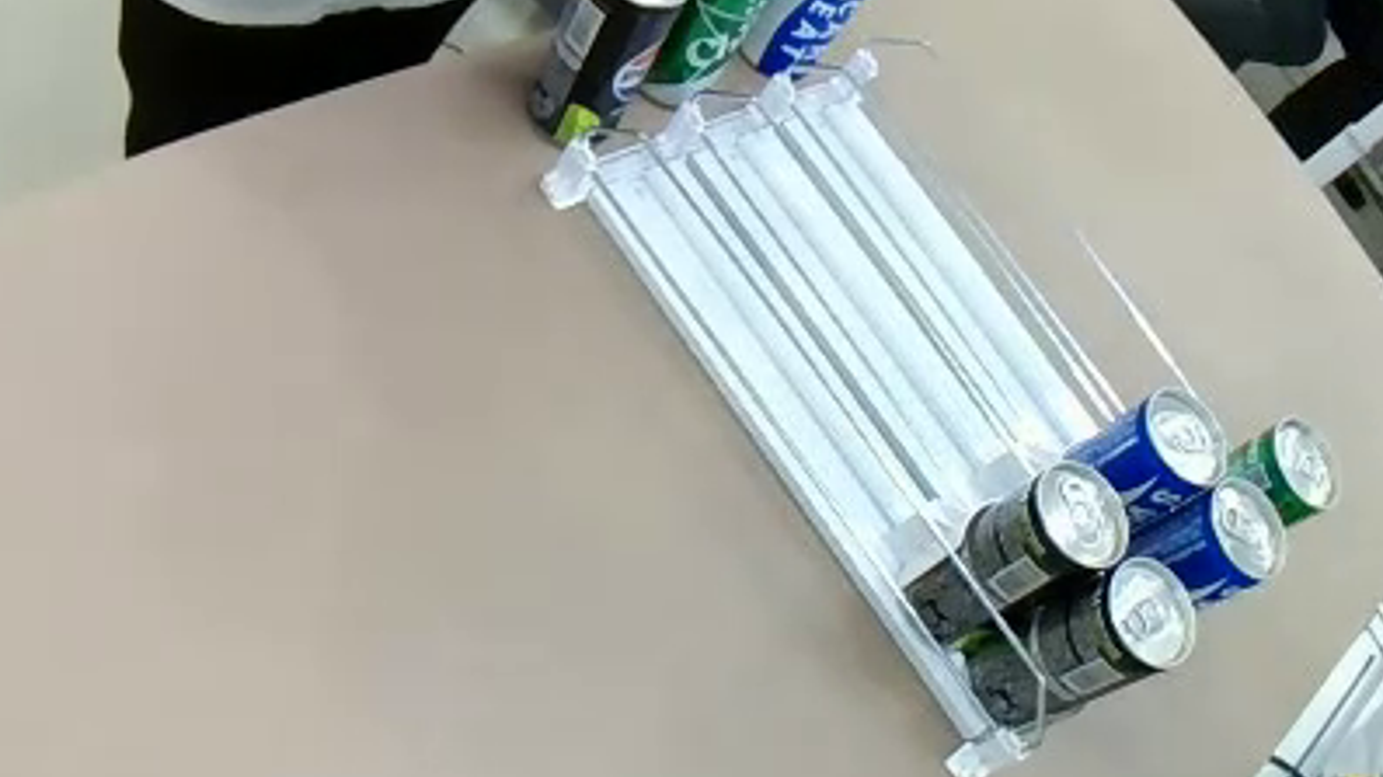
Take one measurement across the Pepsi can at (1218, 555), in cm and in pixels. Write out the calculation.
Actual span ~ 4.8 cm
Edges: (1189, 505), (1240, 592)
Span in the image = sqrt((1240 - 1189)**2 + (592 - 505)**2) = 101 px
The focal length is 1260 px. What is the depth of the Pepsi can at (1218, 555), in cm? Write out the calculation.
Depth = focal length * actual span / span in the image = 1260 * 4.8 / 101 = 59.9 cm
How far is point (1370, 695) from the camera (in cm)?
102.2
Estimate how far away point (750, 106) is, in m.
0.715
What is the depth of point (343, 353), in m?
0.553
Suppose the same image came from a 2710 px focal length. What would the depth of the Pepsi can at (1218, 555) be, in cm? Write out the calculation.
Depth = focal length * actual span / span in the image = 2710 * 4.8 / 101 = 128.8 cm
